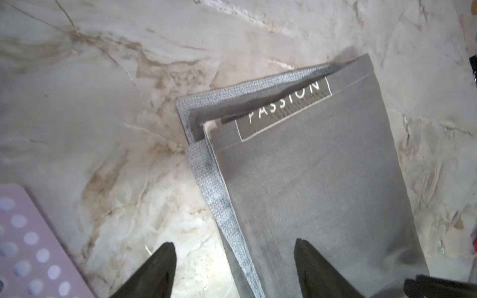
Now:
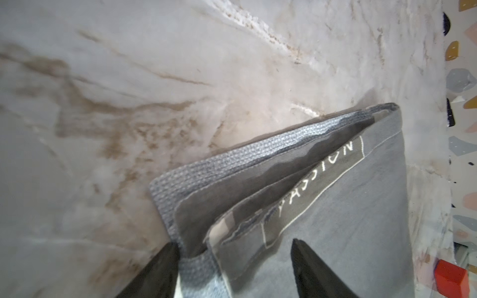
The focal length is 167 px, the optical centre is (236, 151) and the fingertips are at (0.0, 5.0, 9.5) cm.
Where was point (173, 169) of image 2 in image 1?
[188, 96]
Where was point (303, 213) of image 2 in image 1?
[271, 127]
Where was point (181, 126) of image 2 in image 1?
[193, 73]
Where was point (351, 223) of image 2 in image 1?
[322, 147]
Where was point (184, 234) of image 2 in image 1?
[193, 131]
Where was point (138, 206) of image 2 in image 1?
[170, 116]
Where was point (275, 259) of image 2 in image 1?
[250, 152]
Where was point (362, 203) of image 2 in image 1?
[332, 132]
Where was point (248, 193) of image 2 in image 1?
[233, 113]
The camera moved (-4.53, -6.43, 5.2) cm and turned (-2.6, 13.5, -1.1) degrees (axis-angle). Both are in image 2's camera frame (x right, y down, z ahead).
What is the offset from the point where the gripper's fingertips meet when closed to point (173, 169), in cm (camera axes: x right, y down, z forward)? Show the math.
Match in image 1: (188, 96)
Lens distortion: small, but non-square pixels can throw off triangulation
Depth: about 8.8 cm
Right of the camera = (x - centre x) * depth / focal length = (173 - 236) * 8.8 / 167 = -3.3 cm
Down from the camera = (y - centre y) * depth / focal length = (169 - 151) * 8.8 / 167 = 0.9 cm
From the fingertips = (right, down, depth) - fingertips = (-3.3, 0.9, 8.8) - (0.0, 5.0, 9.5) = (-3.3, -4.1, -0.7) cm
Between the fingers? no
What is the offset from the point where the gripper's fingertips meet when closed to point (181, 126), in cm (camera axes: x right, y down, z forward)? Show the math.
Match in image 1: (193, 73)
Lens distortion: small, but non-square pixels can throw off triangulation
Depth: about 8.9 cm
Right of the camera = (x - centre x) * depth / focal length = (181 - 236) * 8.9 / 167 = -2.9 cm
Down from the camera = (y - centre y) * depth / focal length = (126 - 151) * 8.9 / 167 = -1.3 cm
From the fingertips = (right, down, depth) - fingertips = (-2.9, -1.3, 8.9) - (0.0, 5.0, 9.5) = (-2.9, -6.3, -0.6) cm
Between the fingers? no
